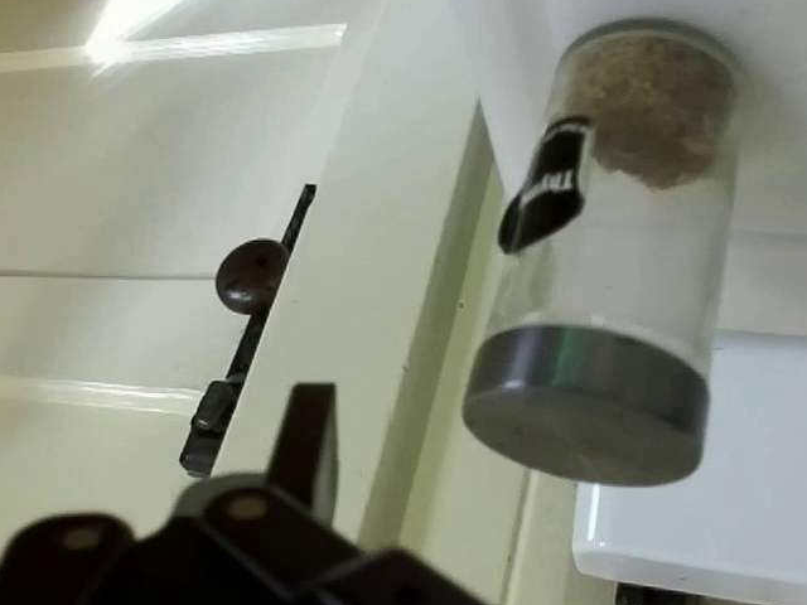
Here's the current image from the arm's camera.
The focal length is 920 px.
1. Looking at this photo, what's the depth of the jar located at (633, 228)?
The camera is 176 millimetres from the jar located at (633, 228).
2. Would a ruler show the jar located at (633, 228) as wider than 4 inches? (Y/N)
N
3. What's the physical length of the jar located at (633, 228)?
That's around 99 millimetres.
